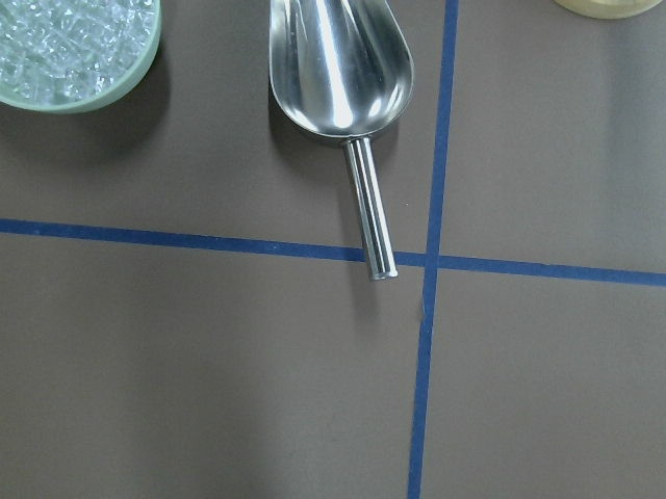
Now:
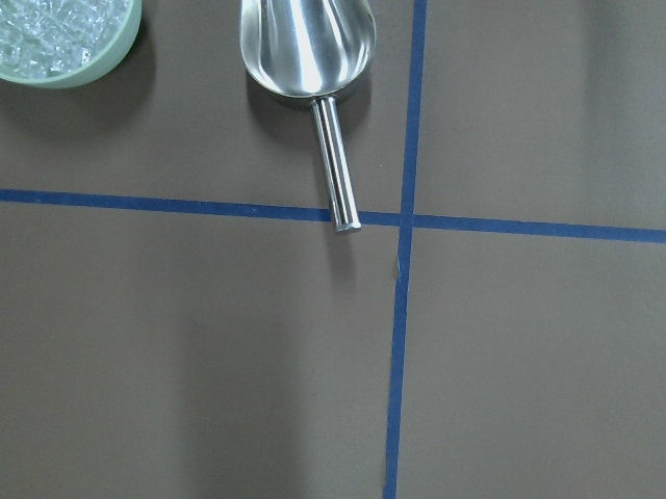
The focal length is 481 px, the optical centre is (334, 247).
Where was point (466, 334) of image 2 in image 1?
[489, 377]
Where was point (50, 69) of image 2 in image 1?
[57, 92]
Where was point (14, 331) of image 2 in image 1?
[8, 375]
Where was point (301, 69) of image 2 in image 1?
[333, 104]
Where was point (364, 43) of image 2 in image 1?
[399, 82]
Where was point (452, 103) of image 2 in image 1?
[479, 142]
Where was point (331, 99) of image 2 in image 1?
[366, 139]
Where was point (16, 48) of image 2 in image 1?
[18, 67]
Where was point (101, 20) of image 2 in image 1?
[115, 40]
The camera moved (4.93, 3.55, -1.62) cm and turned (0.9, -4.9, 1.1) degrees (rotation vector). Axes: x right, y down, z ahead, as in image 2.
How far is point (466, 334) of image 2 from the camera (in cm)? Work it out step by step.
Same point in image 1: (489, 377)
Lens distortion: small
Without the rotation = (489, 377) rotated by (-0.9, 4.9, -1.1) degrees = (539, 386)
Parallax in x = 539 - 466 = 73 px
Pixels from centre = 539 - 334 = 205 px
Depth = (focal length × move right - pixels from centre × move ahead) / parallax = (481 × 4.93 - 205 × (-1.62)) / 73 = (2371.33 - (-332.1)) / 73 = 2703.43 / 73 = 37.0 cm
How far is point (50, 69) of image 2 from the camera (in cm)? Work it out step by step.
Same point in image 1: (57, 92)
Lens distortion: small
Without the rotation = (57, 92) rotated by (-0.9, 4.9, -1.1) degrees = (108, 112)
Parallax in x = 108 - 50 = 58 px
Pixels from centre = 108 - 334 = -226 px
Depth = (focal length × move right - pixels from centre × move ahead) / parallax = (481 × 4.93 - (-226) × (-1.62)) / 58 = (2371.33 - 366.12) / 58 = 2005.21 / 58 = 34.6 cm
